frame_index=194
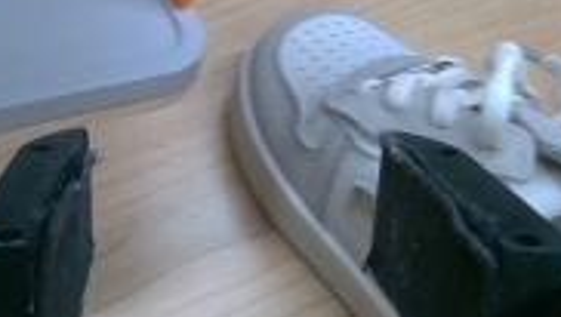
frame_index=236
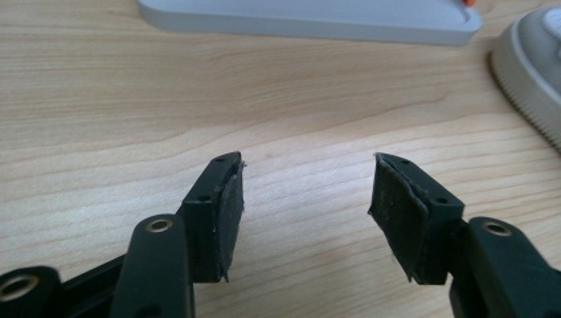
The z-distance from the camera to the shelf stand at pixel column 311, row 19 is 19 cm.
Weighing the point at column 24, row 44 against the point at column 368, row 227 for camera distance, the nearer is the point at column 368, row 227.
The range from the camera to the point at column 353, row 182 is 14 cm.
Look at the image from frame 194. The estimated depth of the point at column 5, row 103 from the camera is 21 cm.
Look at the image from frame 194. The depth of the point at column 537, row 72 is 31 cm.
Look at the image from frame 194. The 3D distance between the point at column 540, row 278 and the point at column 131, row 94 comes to 18 cm.
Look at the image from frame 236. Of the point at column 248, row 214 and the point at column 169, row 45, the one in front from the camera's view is the point at column 248, row 214.
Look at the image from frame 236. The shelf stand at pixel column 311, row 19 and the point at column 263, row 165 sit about 11 cm from each other.
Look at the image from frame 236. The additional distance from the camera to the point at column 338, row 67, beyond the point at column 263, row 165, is 4 cm.
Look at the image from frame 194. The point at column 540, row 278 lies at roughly 8 cm from the camera.
